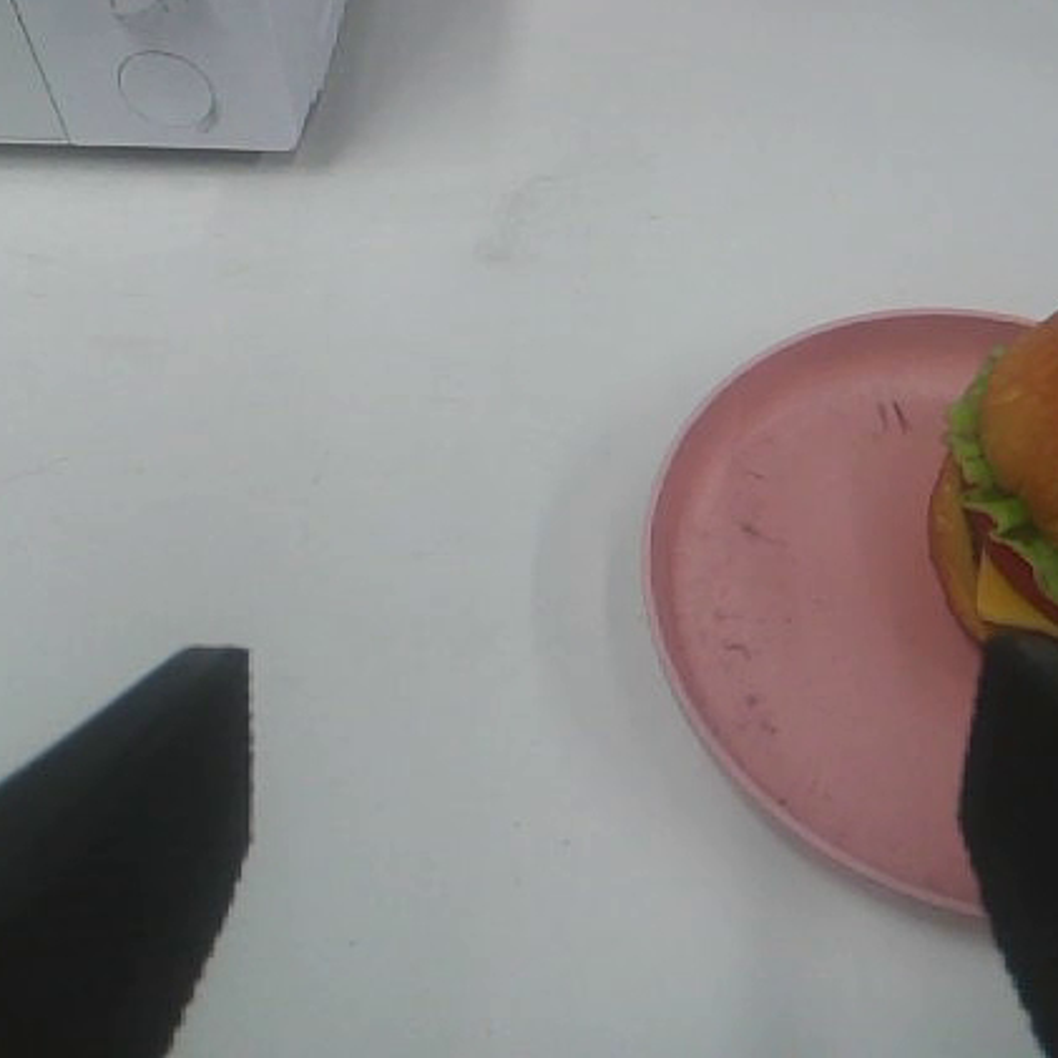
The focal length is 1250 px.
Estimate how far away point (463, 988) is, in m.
0.329
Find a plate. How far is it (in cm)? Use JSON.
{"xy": [820, 662], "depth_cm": 38.3}
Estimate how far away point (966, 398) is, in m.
0.372
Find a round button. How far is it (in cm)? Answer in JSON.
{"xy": [167, 89], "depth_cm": 48.9}
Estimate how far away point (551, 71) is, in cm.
57.5
